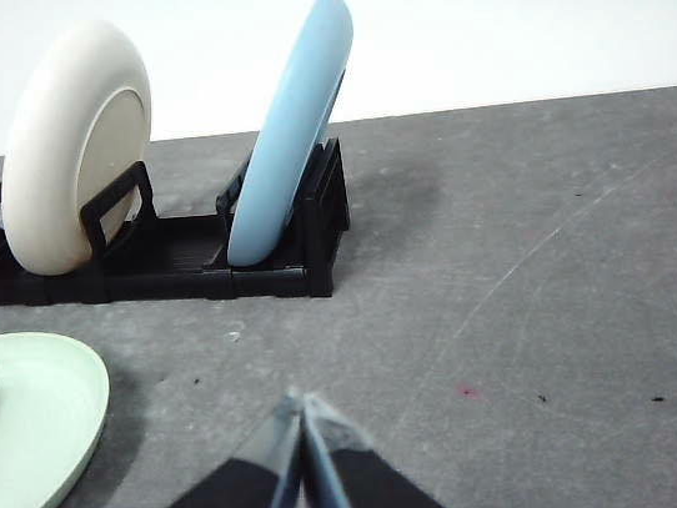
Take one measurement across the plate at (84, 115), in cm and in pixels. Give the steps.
Real span ~ 18.2 cm
Opposite edges: (32, 271), (116, 29)
Span in pixels = sqrt((116 - 32)**2 + (271 - 29)**2) = 256 px
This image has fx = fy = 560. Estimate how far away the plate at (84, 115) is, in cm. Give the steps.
Distance from the camera = focal length * real span / span in pixels = 560 * 18.2 / 256 = 39.8 cm
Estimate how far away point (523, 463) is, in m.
0.26
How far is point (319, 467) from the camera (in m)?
0.10
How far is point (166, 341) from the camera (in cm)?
38.5
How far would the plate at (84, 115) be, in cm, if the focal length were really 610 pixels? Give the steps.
Distance from the camera = focal length * real span / span in pixels = 610 * 18.2 / 256 = 43.4 cm
